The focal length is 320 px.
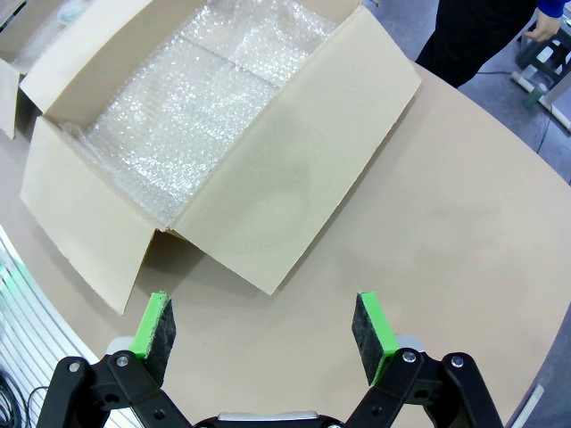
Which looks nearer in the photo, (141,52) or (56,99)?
(56,99)

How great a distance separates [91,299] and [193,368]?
166 mm

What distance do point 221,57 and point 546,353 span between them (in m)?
0.621

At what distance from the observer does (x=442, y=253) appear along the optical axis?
0.355 meters

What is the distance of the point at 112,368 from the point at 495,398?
0.438 metres

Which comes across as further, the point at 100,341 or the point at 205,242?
the point at 100,341

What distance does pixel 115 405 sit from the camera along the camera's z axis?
0.081 meters

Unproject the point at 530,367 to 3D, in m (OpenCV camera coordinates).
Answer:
(0.331, 0.200, 0.313)

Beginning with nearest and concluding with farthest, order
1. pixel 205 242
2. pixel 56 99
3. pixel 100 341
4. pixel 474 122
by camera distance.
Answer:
pixel 205 242, pixel 56 99, pixel 100 341, pixel 474 122

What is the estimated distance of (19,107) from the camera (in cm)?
45.0

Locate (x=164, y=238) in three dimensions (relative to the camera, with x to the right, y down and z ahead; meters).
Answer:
(-0.149, 0.023, 0.376)

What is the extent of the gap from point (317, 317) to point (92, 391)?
292 mm

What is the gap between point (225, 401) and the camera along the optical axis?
1.090 ft

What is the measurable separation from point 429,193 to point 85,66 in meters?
0.465

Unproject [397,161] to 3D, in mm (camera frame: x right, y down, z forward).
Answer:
(138, -72, 381)

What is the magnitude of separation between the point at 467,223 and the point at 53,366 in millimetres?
770

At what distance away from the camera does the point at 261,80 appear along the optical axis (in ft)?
1.265

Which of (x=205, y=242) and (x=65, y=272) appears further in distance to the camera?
(x=65, y=272)

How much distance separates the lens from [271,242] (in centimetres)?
30.1

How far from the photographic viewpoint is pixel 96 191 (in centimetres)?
27.2

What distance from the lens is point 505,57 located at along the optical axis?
1414 mm

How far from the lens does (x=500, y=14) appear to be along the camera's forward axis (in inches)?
19.09

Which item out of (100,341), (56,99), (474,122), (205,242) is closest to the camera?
(205,242)
